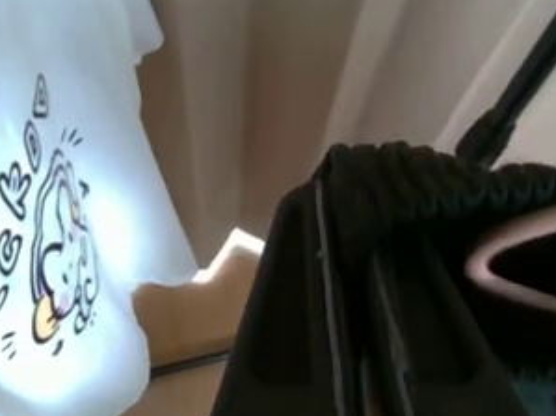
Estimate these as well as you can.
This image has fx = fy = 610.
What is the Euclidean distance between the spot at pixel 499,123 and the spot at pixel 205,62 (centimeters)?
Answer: The distance is about 37.1 centimeters.
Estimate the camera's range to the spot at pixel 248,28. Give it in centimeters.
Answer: That's 72.4 centimeters.
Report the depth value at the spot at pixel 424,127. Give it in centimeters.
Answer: Approximately 97.6 centimeters.
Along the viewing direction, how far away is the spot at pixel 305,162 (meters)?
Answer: Somewhere near 0.932 meters.
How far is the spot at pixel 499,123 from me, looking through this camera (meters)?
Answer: I'd say 0.431 meters.
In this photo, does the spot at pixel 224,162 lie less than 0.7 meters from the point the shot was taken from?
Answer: no
